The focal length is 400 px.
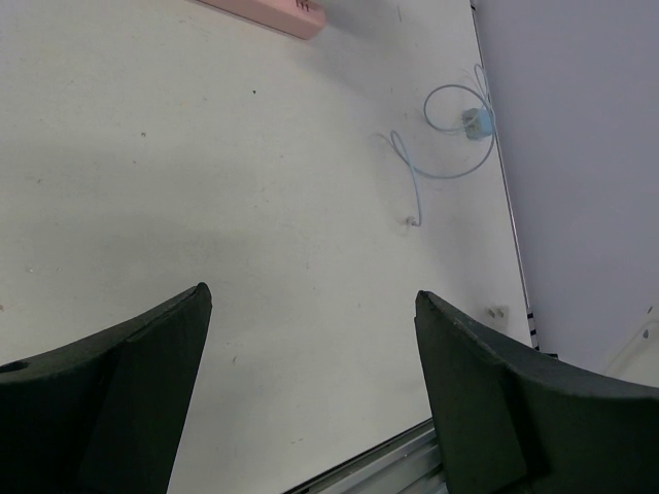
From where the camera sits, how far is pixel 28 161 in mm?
241

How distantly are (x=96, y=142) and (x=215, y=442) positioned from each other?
0.224m

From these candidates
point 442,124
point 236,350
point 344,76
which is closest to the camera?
point 236,350

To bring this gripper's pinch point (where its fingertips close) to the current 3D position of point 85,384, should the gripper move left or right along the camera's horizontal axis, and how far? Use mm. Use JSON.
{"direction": "left", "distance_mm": 39}

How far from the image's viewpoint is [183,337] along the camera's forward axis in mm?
123

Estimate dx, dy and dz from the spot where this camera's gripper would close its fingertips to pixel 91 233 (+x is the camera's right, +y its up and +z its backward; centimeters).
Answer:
(-14.7, 2.8, -10.8)

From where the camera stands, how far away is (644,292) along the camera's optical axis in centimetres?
62.6

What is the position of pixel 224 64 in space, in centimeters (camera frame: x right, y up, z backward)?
(-9.0, 16.2, -35.0)

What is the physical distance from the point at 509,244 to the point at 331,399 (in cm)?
45.8

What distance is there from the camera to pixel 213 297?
30.6cm

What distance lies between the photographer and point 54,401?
0.066m

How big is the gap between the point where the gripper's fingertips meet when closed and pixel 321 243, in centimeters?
24.1

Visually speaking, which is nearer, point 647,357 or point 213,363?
point 213,363

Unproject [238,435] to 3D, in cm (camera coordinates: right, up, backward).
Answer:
(-6.7, -13.9, -30.0)

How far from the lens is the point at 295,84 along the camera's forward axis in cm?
40.2

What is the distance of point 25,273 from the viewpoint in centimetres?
23.1

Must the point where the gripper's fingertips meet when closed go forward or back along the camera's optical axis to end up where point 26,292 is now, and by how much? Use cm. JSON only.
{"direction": "forward", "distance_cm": 8.0}

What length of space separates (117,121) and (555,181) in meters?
0.706

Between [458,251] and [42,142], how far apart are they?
47.9cm

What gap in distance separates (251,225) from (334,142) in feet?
0.477

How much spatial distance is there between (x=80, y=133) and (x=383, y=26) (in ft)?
1.371

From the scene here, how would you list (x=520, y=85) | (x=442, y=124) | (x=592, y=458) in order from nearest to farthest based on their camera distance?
1. (x=592, y=458)
2. (x=442, y=124)
3. (x=520, y=85)

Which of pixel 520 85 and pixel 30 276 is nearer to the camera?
pixel 30 276

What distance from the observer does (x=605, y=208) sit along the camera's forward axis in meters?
0.660

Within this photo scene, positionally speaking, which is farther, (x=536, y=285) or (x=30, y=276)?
(x=536, y=285)

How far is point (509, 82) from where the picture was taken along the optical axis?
771 mm

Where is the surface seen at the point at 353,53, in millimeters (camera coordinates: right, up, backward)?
(30, 233, -476)
